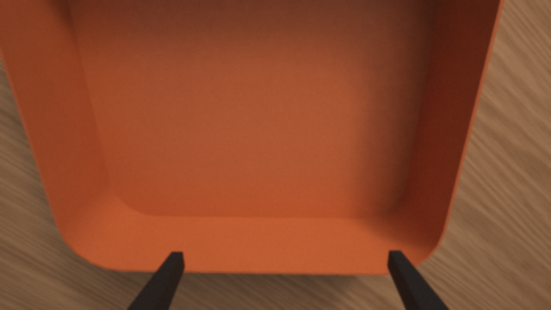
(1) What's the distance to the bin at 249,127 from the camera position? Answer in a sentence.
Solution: It's about 0.28 m away.
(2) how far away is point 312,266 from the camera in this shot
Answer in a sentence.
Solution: It's about 0.25 m away.
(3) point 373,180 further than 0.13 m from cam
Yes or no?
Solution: yes
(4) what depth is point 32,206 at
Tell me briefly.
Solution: Somewhere near 0.32 m.
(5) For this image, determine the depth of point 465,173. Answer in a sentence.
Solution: Its depth is about 0.29 m.
